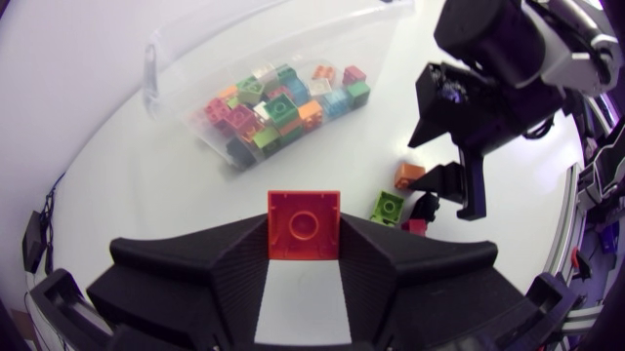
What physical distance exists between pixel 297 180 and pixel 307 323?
0.178 meters

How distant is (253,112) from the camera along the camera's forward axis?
209 millimetres

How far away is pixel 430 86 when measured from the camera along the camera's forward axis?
13.5 centimetres

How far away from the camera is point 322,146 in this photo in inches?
11.88

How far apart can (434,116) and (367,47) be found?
119mm

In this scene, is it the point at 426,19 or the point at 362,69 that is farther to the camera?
the point at 426,19

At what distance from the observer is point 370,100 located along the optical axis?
1.086 ft

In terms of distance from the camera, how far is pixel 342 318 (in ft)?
0.654

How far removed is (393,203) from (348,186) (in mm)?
61

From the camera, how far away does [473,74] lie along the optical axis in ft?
0.413

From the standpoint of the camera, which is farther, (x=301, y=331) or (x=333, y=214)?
(x=301, y=331)

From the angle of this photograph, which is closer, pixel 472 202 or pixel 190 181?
pixel 472 202

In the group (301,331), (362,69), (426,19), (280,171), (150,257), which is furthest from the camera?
(426,19)

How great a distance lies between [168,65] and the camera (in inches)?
8.87

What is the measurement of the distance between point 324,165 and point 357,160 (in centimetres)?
4.5

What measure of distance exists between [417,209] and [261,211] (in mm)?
190

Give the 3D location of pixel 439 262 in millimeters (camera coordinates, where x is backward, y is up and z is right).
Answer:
(-38, -23, 30)

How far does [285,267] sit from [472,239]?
0.804ft

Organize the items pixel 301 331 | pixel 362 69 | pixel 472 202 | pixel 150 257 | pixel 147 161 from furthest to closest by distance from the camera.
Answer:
pixel 147 161, pixel 362 69, pixel 301 331, pixel 472 202, pixel 150 257

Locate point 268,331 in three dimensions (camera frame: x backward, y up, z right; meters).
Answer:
(-0.198, -0.202, -0.041)

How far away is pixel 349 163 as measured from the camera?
0.939 feet

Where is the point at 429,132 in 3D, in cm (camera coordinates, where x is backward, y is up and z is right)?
(-23.8, 3.3, 15.4)

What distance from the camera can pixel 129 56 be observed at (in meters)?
0.368
